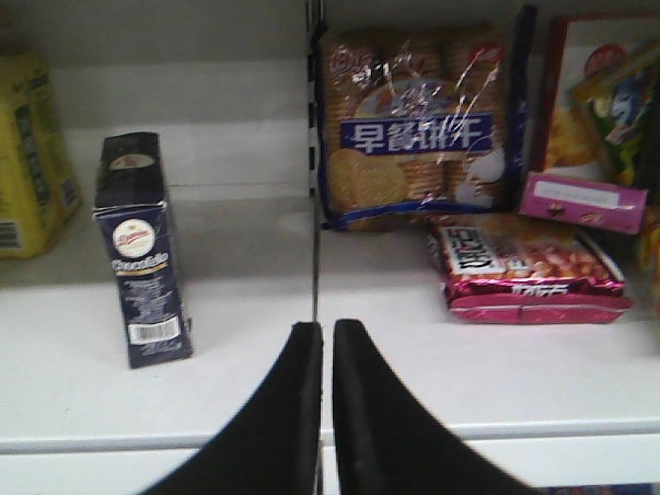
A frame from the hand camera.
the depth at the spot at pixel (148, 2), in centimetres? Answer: Roughly 51.6 cm.
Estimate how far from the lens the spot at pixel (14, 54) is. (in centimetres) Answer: Roughly 48.0 cm from the viewpoint.
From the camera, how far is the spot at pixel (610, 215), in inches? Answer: 16.4 in or so.
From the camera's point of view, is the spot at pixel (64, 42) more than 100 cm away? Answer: No.
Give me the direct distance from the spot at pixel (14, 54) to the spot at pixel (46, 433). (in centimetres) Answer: Around 34.3 cm.
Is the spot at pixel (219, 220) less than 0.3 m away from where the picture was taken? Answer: No.
